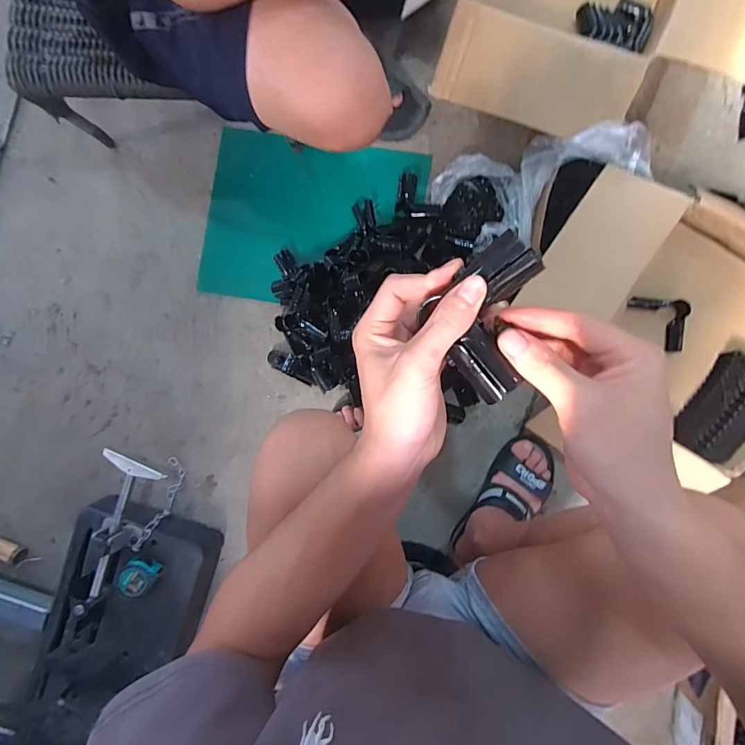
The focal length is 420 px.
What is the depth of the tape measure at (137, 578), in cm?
71.5
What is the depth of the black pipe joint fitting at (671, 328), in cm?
68.0
